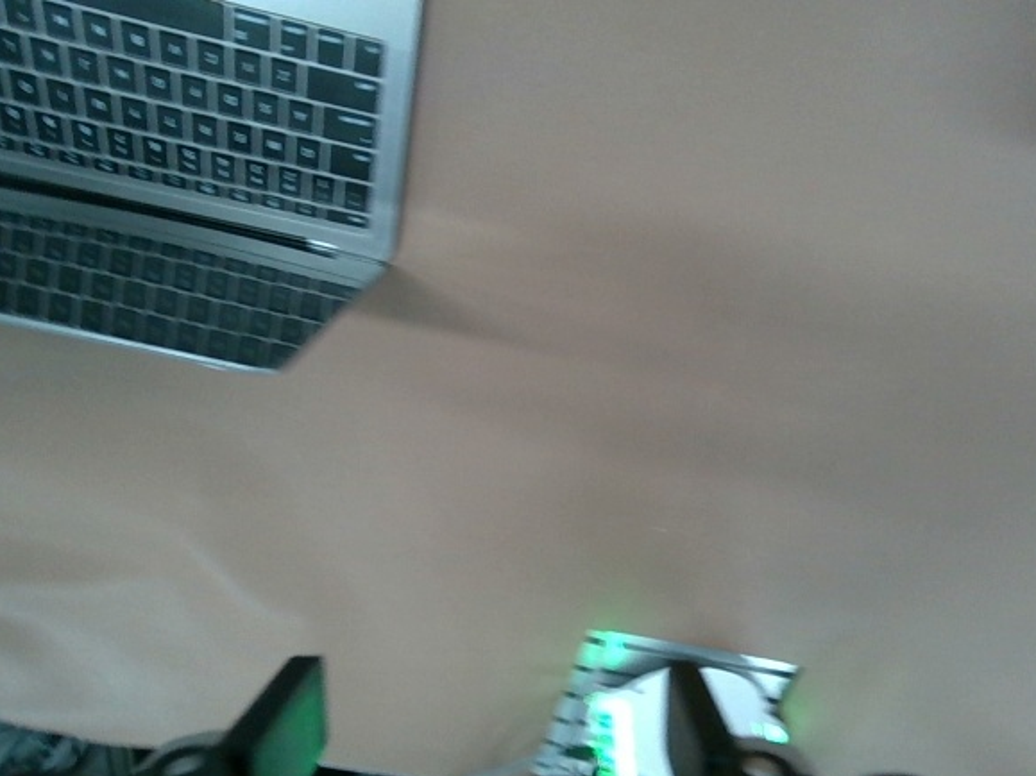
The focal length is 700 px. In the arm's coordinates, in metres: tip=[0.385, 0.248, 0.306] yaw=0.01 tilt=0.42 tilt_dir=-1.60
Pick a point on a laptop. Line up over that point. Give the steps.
Laptop: at (188, 161)
Spot straight below the gripper: (530, 273)
Error right in the picture ≈ -0.194 m
Error up in the picture ≈ 0.070 m
Picture right, in the arm's axes = (cos(yaw), sin(yaw)) = (cos(0.01), sin(0.01)) = (1.000, 0.010)
Picture up, in the arm's axes = (-sin(yaw), cos(yaw)) = (-0.010, 1.000)
Move = error right * picture right + error up * picture up = -0.194 * (1.000, 0.010) + 0.070 * (-0.010, 1.000) = (-0.195, 0.068) m
New position = tip + move = (0.385, 0.248) + (-0.195, 0.068) = (0.190, 0.316) m
Distance to move = sqrt((-0.195)^2 + 0.068^2) = 0.207 m
Lined up before the move (within 0.02 m)? 0.207 >= 0.02, so no
